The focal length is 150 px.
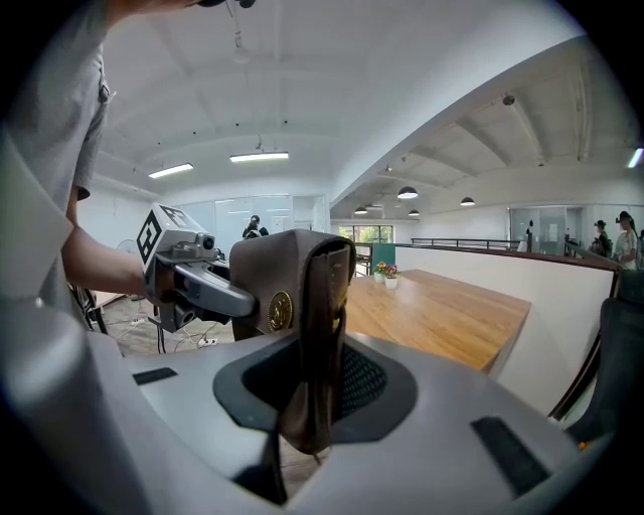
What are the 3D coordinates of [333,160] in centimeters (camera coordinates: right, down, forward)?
(27.0, -249.5, 363.1)

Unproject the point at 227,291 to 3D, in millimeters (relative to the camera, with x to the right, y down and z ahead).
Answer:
(-98, 37, 139)

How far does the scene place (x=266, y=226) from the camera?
3.907m

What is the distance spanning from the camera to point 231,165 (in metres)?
3.377

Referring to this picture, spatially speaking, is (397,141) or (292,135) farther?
(292,135)

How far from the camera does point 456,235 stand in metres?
4.947

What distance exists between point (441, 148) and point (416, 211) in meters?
3.523

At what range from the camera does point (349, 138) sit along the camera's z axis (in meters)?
2.584

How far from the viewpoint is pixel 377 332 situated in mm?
495

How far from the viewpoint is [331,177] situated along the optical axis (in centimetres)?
396.9

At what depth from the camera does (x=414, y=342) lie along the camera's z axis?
1.372 feet

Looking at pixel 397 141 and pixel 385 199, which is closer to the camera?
pixel 397 141

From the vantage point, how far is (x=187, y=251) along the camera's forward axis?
0.159 m

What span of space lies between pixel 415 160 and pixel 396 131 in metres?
3.413

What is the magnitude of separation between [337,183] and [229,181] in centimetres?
285.6

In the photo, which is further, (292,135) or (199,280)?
(292,135)

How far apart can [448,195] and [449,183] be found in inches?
19.47
